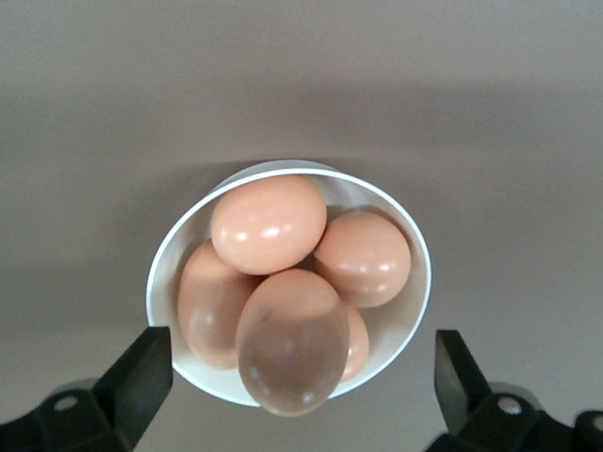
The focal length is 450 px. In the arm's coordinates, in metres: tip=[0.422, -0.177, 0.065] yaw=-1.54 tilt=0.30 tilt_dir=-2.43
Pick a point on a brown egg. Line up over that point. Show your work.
Brown egg: pixel (293, 329)
Going straight down, the gripper lands at: (307, 338)
Offset right in the picture ≈ -0.005 m
Offset up in the picture ≈ 0.008 m
Picture right, in the arm's axes = (cos(yaw), sin(yaw)) = (cos(-1.54), sin(-1.54)) = (0.031, -1.000)
Picture up, in the arm's axes = (-sin(yaw), cos(yaw)) = (1.000, 0.031)
Move = offset right · picture right + offset up · picture up = -0.005 · (0.031, -1.000) + 0.008 · (1.000, 0.031) = (0.008, 0.005) m
Target = tip + move = (0.422, -0.177) + (0.008, 0.005) = (0.430, -0.172) m
Length of the move = √(0.008² + 0.005²) = 0.009 m
Lined up to begin with (within 0.02 m)? 0.009 < 0.02, so yes
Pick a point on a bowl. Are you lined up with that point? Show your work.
Bowl: pixel (392, 323)
Going straight down, the gripper lands at: (307, 338)
Offset right in the picture ≈ 0.044 m
Offset up in the picture ≈ -0.025 m, after correcting for the viewing angle (in raw pixels, the point is above the landing spot)
Picture right, in the arm's axes = (cos(yaw), sin(yaw)) = (cos(-1.54), sin(-1.54)) = (0.031, -1.000)
Picture up, in the arm's axes = (-sin(yaw), cos(yaw)) = (1.000, 0.031)
Move = offset right · picture right + offset up · picture up = 0.044 · (0.031, -1.000) + (-0.025) · (1.000, 0.031) = (-0.024, -0.045) m
Target = tip + move = (0.422, -0.177) + (-0.024, -0.045) = (0.398, -0.222) m
Length of the move = √((-0.024)² + (-0.045)²) = 0.051 m
Lined up (within 0.02 m)? 0.051 ≥ 0.02, so no
